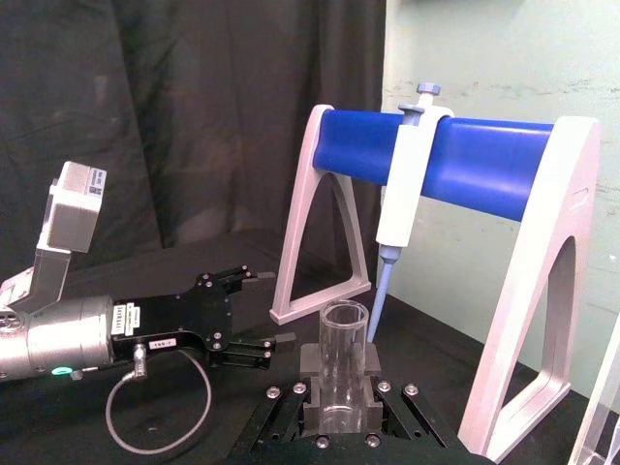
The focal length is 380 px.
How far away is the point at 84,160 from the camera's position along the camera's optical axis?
62.1cm

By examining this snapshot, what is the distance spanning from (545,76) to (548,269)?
48.3 cm

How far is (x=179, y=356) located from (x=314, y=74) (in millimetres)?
595

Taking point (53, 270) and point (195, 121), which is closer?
point (53, 270)

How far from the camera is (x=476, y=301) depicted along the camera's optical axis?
32.69 inches

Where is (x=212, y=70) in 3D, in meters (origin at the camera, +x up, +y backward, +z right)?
(0.301, -0.699, -0.178)

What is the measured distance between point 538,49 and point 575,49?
2.10 inches

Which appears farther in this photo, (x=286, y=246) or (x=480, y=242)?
(x=480, y=242)

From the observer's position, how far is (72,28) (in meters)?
0.56

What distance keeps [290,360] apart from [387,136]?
0.28m

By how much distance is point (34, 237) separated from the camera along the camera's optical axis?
61.9cm

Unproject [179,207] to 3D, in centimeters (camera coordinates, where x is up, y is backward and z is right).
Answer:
(5.1, -75.4, -25.7)

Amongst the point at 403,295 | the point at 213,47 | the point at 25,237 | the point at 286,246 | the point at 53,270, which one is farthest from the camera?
the point at 403,295

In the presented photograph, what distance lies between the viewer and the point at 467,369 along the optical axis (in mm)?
440

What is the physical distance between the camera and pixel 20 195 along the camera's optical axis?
0.59 metres

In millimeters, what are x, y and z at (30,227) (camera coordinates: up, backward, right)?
(10, -611, -451)

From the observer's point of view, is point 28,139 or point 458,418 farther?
point 28,139

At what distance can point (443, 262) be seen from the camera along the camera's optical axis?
2.848ft

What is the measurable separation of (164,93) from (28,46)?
0.638 feet

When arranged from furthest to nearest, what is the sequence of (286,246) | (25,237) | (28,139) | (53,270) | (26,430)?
1. (25,237)
2. (28,139)
3. (286,246)
4. (26,430)
5. (53,270)

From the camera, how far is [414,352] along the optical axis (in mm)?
468

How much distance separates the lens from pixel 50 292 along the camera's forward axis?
0.26 meters

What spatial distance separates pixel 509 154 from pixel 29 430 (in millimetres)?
494
